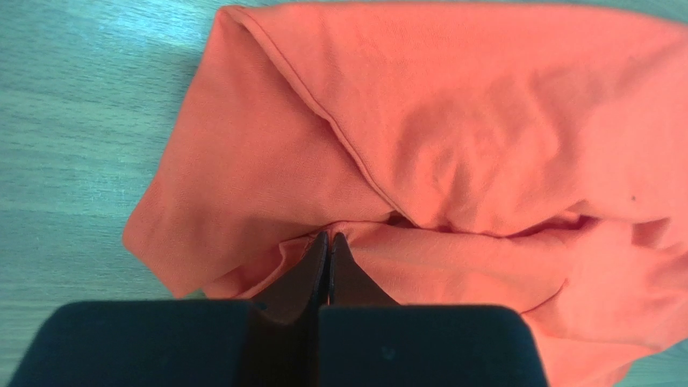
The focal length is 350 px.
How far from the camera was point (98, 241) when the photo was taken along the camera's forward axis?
13.9 cm

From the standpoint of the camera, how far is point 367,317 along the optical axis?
0.032m

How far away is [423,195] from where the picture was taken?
146 millimetres

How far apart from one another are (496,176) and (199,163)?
4.67 inches

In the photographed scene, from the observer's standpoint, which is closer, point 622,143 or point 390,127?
point 390,127

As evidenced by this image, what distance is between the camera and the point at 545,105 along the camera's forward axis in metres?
0.152

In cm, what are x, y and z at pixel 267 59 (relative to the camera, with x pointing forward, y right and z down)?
(12.7, -2.9, -5.1)

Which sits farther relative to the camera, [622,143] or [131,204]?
[622,143]

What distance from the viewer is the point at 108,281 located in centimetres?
14.5

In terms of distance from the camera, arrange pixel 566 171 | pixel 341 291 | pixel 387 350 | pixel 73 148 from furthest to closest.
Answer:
1. pixel 566 171
2. pixel 73 148
3. pixel 341 291
4. pixel 387 350

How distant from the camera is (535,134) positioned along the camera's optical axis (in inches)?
5.87

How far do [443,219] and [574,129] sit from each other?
7.0 cm

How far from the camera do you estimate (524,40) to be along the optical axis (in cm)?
14.9

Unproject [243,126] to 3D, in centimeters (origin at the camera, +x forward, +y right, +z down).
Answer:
(13.2, -3.9, -2.7)

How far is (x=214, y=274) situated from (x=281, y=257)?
27 millimetres

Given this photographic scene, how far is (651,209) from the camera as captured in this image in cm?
17.3

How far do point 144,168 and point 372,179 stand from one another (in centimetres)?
8.9

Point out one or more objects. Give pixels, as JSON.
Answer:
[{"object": "cloth", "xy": [330, 236]}]
